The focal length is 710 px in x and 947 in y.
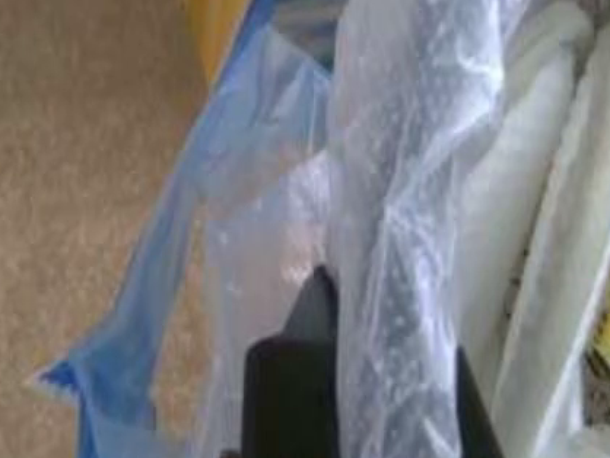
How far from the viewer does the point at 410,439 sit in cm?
10.0

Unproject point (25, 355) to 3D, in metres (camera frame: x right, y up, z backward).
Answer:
(-0.203, -0.068, -0.504)

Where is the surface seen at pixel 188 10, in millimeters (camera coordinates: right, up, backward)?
(-119, 165, -740)

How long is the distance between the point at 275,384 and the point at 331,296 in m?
0.020

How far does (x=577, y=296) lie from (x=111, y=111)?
1.826 ft

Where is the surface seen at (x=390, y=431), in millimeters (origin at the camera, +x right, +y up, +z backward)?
(12, -22, -101)

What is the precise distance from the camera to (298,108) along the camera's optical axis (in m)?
0.179

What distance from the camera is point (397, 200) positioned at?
0.109 m

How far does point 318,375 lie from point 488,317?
0.060m

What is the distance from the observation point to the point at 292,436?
10.8 cm

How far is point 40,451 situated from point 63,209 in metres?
0.170

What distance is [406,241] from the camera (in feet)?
0.354

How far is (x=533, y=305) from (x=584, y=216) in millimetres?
18

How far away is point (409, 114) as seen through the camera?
0.367ft

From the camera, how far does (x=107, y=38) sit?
0.704m

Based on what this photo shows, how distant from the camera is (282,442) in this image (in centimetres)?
10.8

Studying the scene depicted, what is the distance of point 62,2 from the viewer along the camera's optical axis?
0.719m
